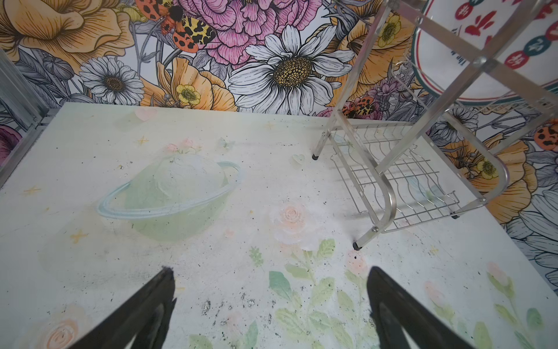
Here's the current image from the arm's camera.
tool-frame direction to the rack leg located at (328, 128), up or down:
Down
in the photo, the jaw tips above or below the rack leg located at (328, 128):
Below
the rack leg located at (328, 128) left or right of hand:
Right
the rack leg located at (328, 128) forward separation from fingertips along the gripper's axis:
38cm
